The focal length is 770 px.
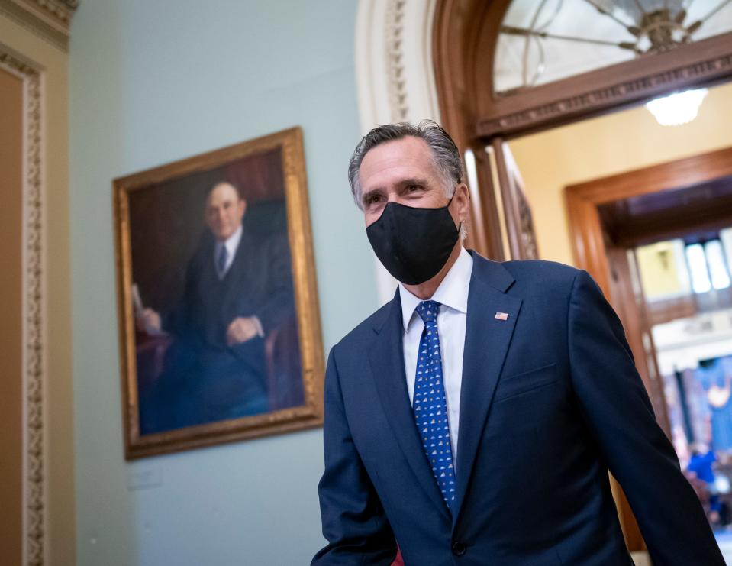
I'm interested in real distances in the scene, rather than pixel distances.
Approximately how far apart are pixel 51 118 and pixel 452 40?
206 centimetres

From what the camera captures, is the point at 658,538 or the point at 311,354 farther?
the point at 311,354

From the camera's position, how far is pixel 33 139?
377 centimetres

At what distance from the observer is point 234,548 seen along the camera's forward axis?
3242 mm

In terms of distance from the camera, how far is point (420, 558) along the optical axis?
165cm

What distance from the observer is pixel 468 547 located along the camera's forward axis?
5.14 feet

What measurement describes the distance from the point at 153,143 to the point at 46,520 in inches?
72.0

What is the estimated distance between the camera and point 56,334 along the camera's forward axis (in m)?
3.68

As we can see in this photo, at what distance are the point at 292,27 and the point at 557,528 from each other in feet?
9.14

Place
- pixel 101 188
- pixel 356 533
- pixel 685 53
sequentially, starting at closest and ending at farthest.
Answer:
pixel 356 533, pixel 685 53, pixel 101 188

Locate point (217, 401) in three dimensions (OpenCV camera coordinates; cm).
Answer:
(-66, 52, 340)

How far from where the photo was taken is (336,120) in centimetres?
344

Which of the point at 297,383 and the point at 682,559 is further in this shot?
the point at 297,383

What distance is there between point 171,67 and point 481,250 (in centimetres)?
187

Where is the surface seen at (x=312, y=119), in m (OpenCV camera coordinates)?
(-0.24, -0.74, 3.50)

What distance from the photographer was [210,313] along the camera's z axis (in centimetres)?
349

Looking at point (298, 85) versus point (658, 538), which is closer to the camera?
point (658, 538)

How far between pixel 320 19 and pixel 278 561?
241 cm

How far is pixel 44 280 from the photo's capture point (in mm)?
3650

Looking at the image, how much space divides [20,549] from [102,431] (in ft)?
1.95

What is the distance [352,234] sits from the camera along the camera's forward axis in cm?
332

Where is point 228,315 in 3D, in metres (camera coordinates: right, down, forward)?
(-0.62, 0.15, 3.45)

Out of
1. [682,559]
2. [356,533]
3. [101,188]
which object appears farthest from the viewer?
[101,188]
